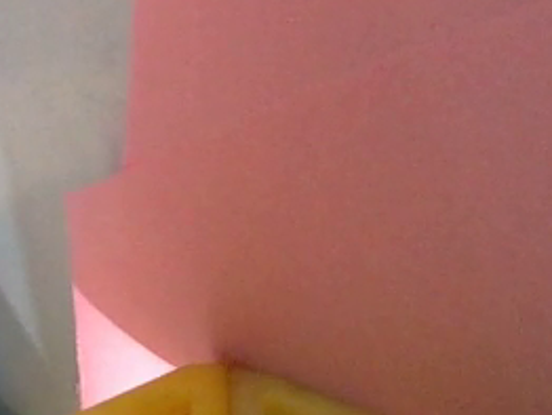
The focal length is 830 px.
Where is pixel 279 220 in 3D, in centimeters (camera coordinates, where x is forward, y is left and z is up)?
(7.7, 0.0, -0.1)

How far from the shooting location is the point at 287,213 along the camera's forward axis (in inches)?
2.99

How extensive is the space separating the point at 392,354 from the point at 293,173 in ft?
0.060

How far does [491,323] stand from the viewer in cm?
6.6

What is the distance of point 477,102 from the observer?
0.185ft

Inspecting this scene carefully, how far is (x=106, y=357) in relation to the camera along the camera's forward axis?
0.386ft

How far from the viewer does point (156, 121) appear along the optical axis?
0.083 metres

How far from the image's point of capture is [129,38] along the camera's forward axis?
79 millimetres

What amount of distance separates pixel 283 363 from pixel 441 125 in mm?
37

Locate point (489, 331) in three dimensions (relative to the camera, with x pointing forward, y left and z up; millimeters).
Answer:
(67, -16, -9)

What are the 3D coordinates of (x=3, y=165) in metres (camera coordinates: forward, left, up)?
(0.113, 0.038, 0.006)

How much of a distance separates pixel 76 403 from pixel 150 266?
0.051 meters

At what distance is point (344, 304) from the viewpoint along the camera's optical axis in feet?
0.252

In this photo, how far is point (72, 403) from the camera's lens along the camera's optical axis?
0.138 metres

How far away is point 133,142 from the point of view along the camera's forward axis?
0.088 m

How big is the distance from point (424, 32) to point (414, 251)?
0.76 inches

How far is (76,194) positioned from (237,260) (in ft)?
0.090
